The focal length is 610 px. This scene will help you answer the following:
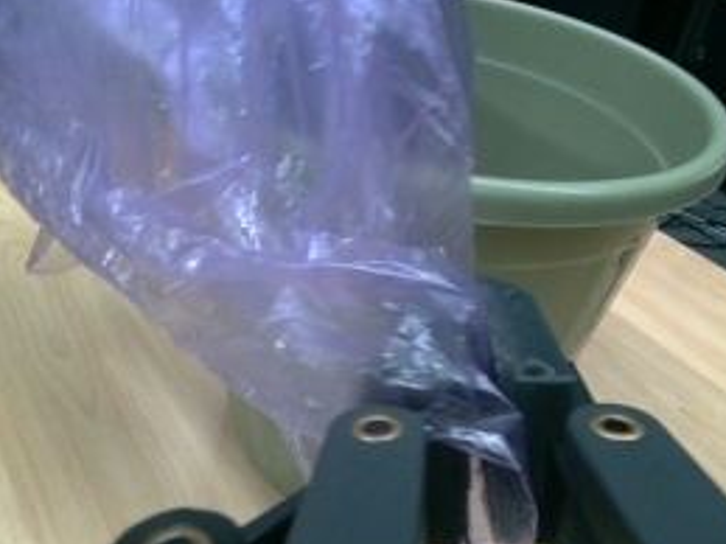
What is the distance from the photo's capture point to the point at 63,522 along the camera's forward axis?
276 mm

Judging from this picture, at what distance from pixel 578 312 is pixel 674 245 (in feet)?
1.258

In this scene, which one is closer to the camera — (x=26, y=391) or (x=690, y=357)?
(x=26, y=391)

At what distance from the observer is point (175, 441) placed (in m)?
0.314

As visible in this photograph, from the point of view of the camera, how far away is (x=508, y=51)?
311 millimetres

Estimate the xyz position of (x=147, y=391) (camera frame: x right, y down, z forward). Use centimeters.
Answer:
(-11.7, 6.5, 33.9)

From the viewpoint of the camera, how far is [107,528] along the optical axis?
275mm

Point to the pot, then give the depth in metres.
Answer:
(598,155), 0.288 metres

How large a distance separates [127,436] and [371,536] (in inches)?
11.53

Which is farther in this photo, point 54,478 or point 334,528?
point 54,478

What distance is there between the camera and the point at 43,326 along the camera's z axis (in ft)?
1.218

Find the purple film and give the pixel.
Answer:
(236, 183)

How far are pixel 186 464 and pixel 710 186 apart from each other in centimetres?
26.0

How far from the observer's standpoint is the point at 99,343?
1.195ft

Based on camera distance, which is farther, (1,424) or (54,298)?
(54,298)

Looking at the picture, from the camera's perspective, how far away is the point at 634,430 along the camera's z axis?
0.067 m

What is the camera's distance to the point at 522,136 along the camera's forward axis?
0.321 metres

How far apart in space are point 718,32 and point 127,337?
1.564 metres

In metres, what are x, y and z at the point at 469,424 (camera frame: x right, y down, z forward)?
(0.014, 0.020, 0.078)
